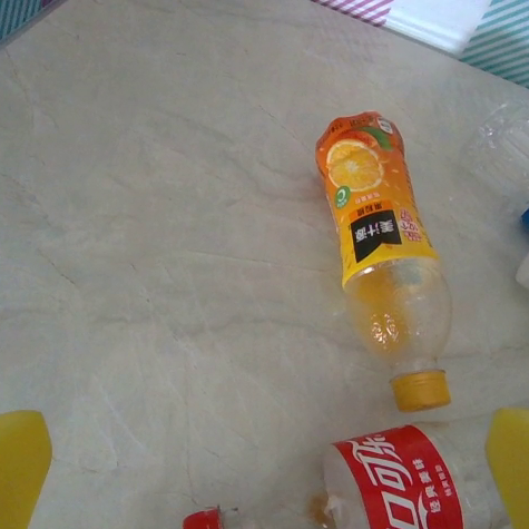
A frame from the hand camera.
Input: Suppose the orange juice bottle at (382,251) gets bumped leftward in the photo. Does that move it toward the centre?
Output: yes
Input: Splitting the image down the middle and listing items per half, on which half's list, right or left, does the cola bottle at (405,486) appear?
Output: right
